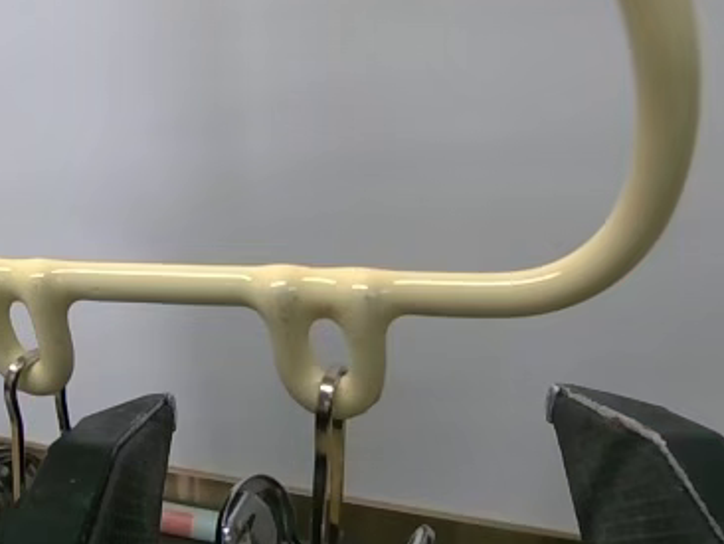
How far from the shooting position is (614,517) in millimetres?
89

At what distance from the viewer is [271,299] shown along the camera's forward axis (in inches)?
4.78

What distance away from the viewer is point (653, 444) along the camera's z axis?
8.2 centimetres

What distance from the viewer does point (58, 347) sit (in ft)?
0.437

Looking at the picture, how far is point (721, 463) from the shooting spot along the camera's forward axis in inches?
3.06

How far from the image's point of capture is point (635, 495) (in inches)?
3.30

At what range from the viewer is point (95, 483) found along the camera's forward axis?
0.072 metres
